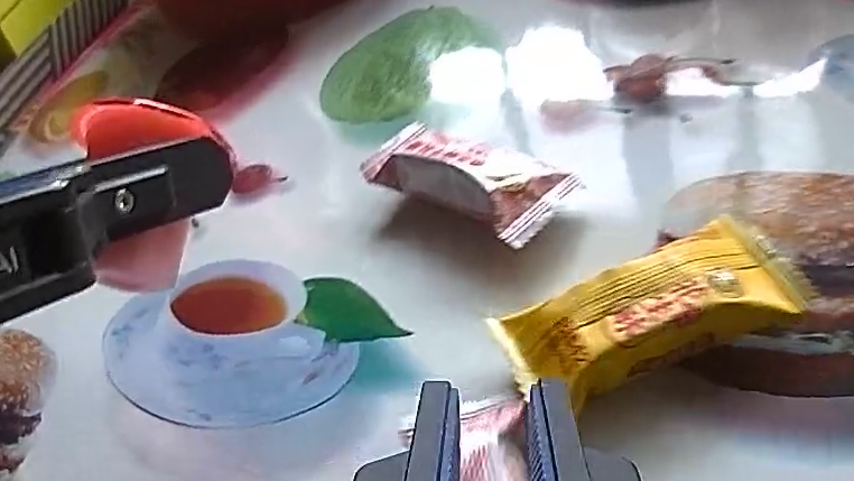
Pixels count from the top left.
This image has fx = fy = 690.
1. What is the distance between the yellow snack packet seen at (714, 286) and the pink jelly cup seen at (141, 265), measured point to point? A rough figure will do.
0.14 metres
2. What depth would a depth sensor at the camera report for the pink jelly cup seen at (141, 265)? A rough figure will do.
0.15 metres
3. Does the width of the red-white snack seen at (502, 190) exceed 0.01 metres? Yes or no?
yes
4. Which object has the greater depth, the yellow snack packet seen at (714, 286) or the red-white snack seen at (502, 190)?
the red-white snack
